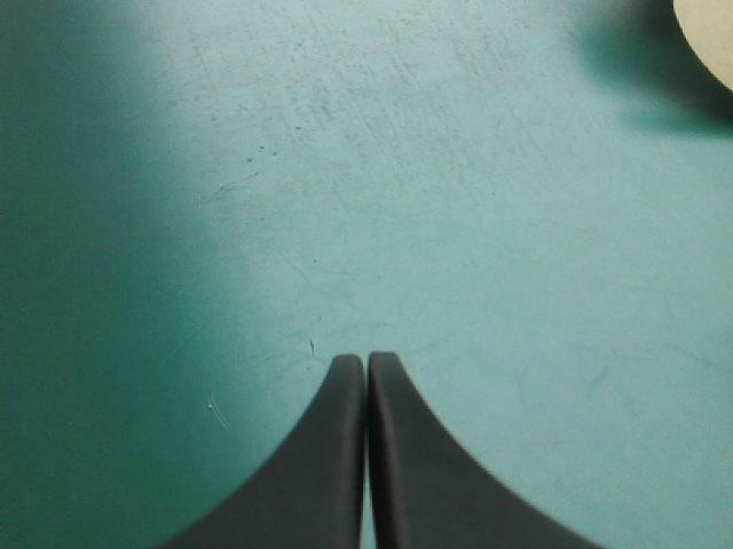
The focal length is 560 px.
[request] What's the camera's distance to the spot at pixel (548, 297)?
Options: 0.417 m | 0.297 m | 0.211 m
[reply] 0.297 m
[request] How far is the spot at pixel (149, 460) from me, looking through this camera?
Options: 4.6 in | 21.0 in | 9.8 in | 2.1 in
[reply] 9.8 in
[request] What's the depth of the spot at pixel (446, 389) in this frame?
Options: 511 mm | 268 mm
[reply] 268 mm
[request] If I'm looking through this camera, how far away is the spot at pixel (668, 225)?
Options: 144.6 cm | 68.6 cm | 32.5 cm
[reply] 32.5 cm
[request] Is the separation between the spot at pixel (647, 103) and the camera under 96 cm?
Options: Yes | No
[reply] Yes
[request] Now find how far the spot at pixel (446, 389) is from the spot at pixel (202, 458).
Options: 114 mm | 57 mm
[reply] 114 mm
